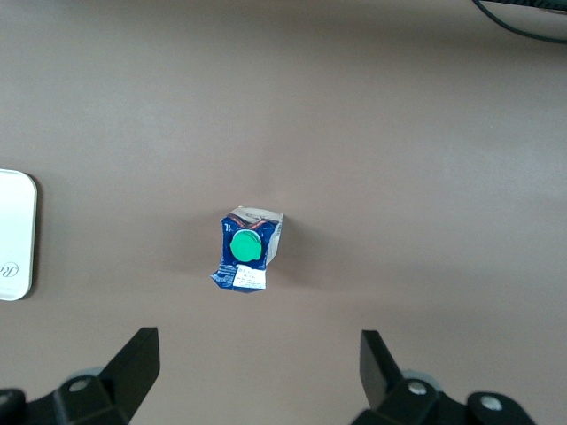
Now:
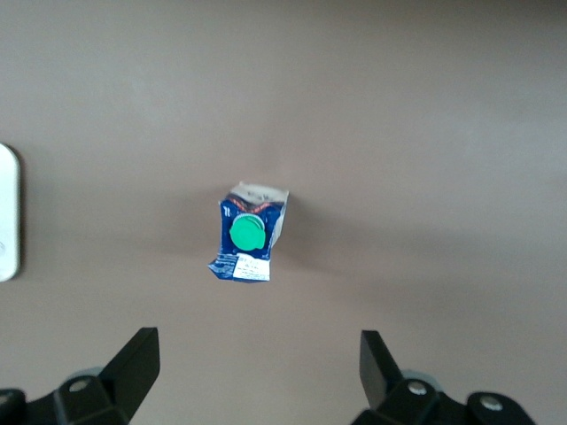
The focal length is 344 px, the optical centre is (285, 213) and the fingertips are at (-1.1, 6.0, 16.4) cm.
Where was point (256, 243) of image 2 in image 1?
[253, 255]
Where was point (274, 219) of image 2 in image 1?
[269, 233]
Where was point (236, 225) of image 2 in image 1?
[235, 239]
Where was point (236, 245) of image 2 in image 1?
[235, 257]
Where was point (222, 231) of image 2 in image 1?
[223, 244]
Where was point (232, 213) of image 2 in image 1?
[232, 229]
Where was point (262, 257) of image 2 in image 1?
[259, 267]
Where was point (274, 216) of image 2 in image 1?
[269, 231]
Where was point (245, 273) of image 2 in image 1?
[244, 282]
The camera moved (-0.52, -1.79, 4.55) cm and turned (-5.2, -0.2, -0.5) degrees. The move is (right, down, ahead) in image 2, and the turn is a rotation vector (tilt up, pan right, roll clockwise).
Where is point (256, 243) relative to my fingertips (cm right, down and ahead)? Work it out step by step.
Match in image 1: (253, 255)
Lens distortion: small
With the camera's turn undone = (253, 255) rotated by (5.2, 0.2, 0.5) degrees = (254, 223)
Disparity in y = 223 - 243 = -20 px
Pixels from centre = 223 - 213 = 10 px
Depth = (focal length × move down - pixels from centre × move ahead) / disparity = (344 × (-1.79) - 10 × 4.55) / (-20) = (-615.76 - 45.5) / (-20) = -661.26 / (-20) = 33.1 cm
Right of the camera = (x - centre x) × depth / focal length = (256 - 285) × 33.1 / 344 = -2.8 cm
Down from the camera = (y - centre y) × depth / focal length = (243 - 213) × 33.1 / 344 = 2.9 cm
From the fingertips = (right, down, depth) - fingertips = (-2.8, 2.9, 33.1) - (-1.1, 6.0, 16.4) = (-1.7, -3.1, 16.7) cm
Between the fingers? no
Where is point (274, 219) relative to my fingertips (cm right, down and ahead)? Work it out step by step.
Match in image 1: (269, 233)
Lens distortion: small
With the camera's turn undone = (269, 233) rotated by (5.2, 0.2, 0.5) degrees = (270, 202)
Disparity in y = 202 - 219 = -17 px
Pixels from centre = 202 - 213 = -11 px
Depth = (focal length × move down - pixels from centre × move ahead) / disparity = (344 × (-1.79) - (-11) × 4.55) / (-17) = (-615.76 - (-50.05)) / (-17) = -565.71 / (-17) = 33.3 cm
Right of the camera = (x - centre x) × depth / focal length = (274 - 285) × 33.3 / 344 = -1.1 cm
Down from the camera = (y - centre y) × depth / focal length = (219 - 213) × 33.3 / 344 = 0.6 cm
From the fingertips = (right, down, depth) - fingertips = (-1.1, 0.6, 33.3) - (-1.1, 6.0, 16.4) = (0.0, -5.4, 16.9) cm
Between the fingers? no
